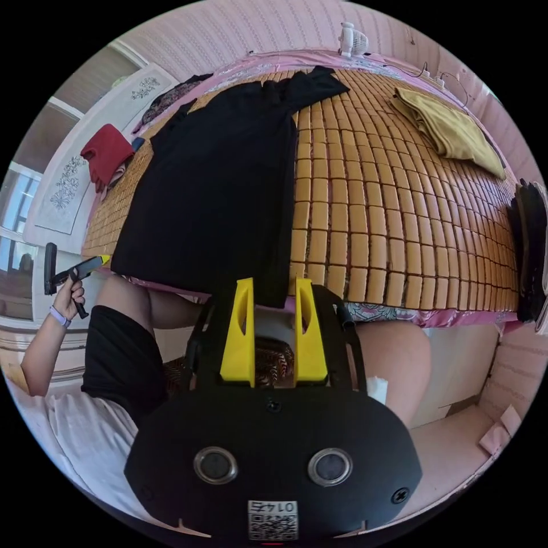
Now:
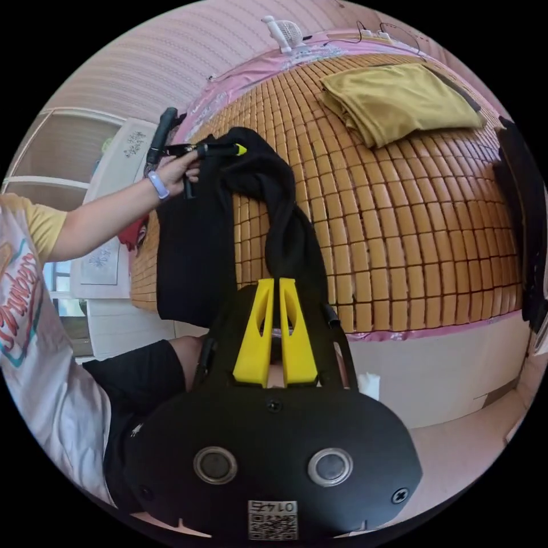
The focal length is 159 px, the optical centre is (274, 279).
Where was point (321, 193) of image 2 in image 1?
[402, 166]
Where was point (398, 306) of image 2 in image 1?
[462, 286]
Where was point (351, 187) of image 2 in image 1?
[427, 174]
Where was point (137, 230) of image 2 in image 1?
[114, 168]
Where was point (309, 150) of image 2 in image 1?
[385, 129]
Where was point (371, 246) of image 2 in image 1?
[444, 227]
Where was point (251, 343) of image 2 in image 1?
moved
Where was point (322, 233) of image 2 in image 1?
[406, 199]
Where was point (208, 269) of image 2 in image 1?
[223, 204]
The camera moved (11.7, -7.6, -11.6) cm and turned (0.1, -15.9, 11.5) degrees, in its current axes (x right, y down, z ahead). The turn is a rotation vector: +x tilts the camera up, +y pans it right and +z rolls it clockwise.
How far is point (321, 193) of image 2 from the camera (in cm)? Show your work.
In image 1: (402, 166)
Lens distortion: too large to triangulate
Estimated depth ≈ 21.8 cm
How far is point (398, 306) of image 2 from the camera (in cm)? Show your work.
In image 1: (462, 286)
Lens distortion: too large to triangulate
Estimated depth ≈ 16.2 cm
